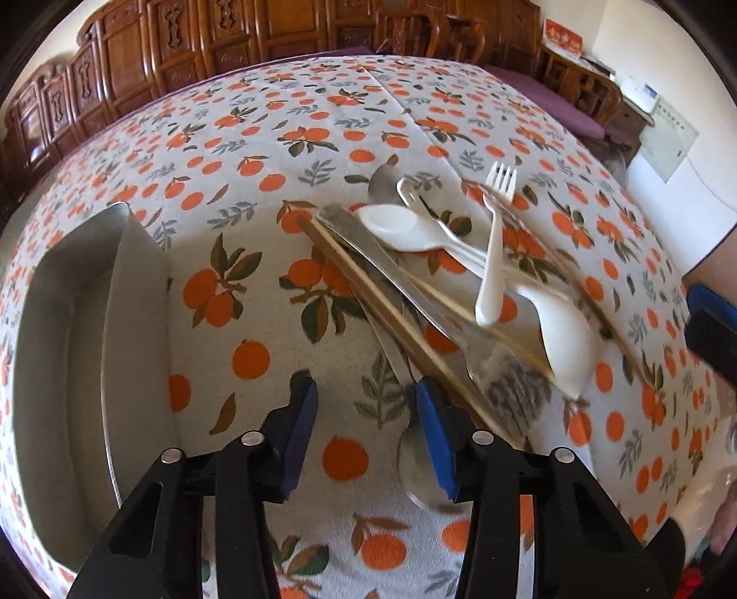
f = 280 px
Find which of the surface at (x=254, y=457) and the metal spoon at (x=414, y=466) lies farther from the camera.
the metal spoon at (x=414, y=466)

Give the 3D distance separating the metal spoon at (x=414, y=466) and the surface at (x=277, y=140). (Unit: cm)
Approximately 27.6 cm.

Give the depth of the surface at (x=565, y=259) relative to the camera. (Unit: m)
The camera is 0.174 m from the surface at (x=565, y=259).

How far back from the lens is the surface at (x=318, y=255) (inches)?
6.4 in from the camera.

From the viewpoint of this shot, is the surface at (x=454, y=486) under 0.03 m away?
No.

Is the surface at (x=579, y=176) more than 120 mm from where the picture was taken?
Yes.

